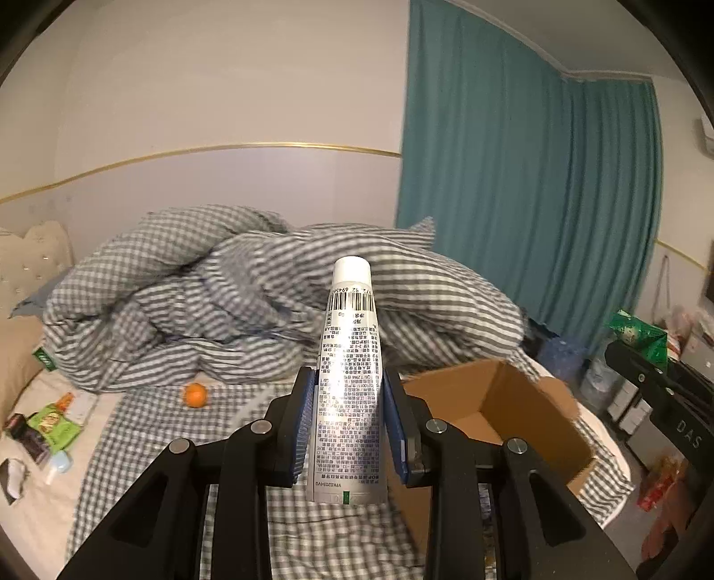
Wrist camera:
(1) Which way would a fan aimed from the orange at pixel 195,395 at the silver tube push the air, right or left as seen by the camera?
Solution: right
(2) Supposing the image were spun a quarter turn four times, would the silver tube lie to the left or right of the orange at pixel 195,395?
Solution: right
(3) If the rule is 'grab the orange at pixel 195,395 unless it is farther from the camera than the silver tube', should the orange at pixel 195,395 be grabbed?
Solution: no
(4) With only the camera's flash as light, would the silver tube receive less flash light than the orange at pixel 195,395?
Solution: no
